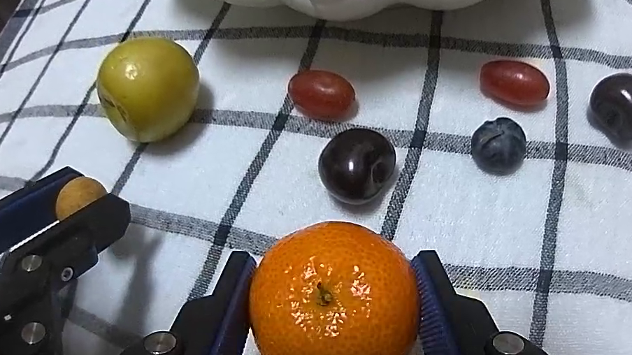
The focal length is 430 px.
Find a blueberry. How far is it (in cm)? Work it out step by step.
Location: (498, 143)
Edge pixels: (498, 117), (498, 175)
Apparent size = 175 − 117 = 58 px
True size ≈ 2.2 cm
Distance from the camera = focal length × true size ÷ apparent size = 430 × 2.2 ÷ 58 = 16.3 cm
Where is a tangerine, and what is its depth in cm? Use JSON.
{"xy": [334, 307], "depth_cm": 9.0}
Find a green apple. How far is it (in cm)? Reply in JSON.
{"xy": [147, 89], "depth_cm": 16.3}
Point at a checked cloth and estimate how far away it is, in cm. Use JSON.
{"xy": [607, 258], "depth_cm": 13.2}
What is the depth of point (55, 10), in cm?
26.9
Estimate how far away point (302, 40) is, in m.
0.210
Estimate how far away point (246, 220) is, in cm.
16.6
